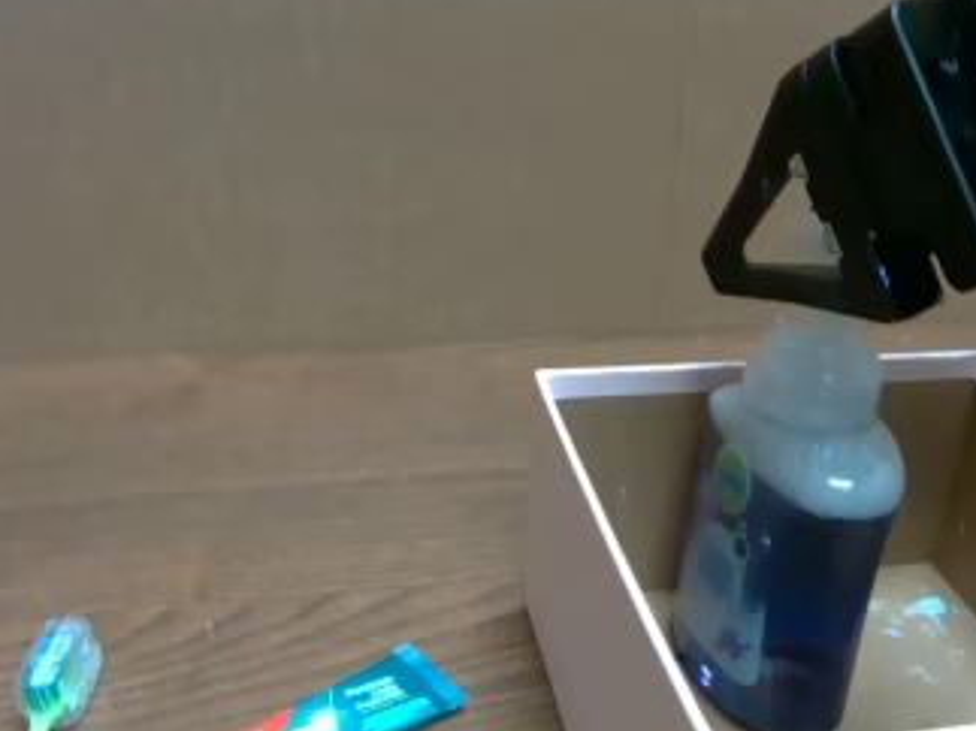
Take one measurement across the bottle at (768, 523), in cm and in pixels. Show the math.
Physical span ≈ 6.1 cm
Endpoints: (693, 511), (884, 543)
Span in the image = √((884 - 693)² + (543 - 511)²) = 194 px
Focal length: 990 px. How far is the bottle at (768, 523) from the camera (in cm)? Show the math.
Depth = focal length · physical span / span in the image = 990 · 6.1 / 194 = 31.1 cm
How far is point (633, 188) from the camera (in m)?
0.600
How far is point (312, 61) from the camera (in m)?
0.523
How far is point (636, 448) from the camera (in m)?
0.367
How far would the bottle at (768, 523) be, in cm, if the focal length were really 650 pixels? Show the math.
Depth = focal length · physical span / span in the image = 650 · 6.1 / 194 = 20.4 cm
